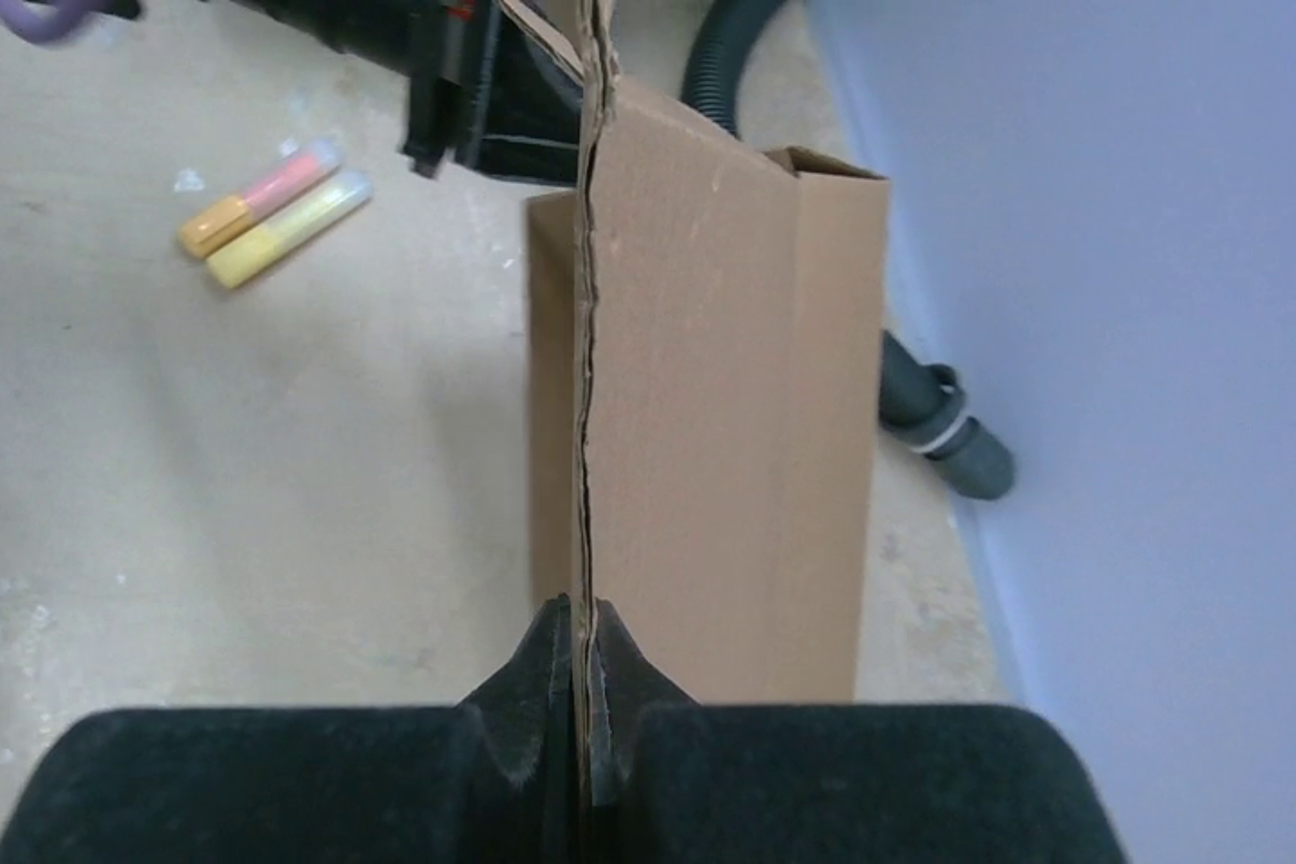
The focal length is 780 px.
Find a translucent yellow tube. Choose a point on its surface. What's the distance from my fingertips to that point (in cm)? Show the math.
Where the fingertips would meet: pixel (580, 581), depth ≈ 14.8 cm
Translucent yellow tube: pixel (339, 197), depth ≈ 53.0 cm
Forward = object depth - fingertip depth = 53.0 - 14.8 = 38.2 cm
Right of the fingertips ≈ -16.9 cm
Down from the fingertips ≈ -19.3 cm
Distance = √(forward² + right² + down²) = √(38.2² + (-16.9)² + (-19.3)²) = 46.0 cm
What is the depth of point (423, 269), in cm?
54.3
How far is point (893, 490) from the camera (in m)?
0.641
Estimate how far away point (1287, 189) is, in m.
0.433
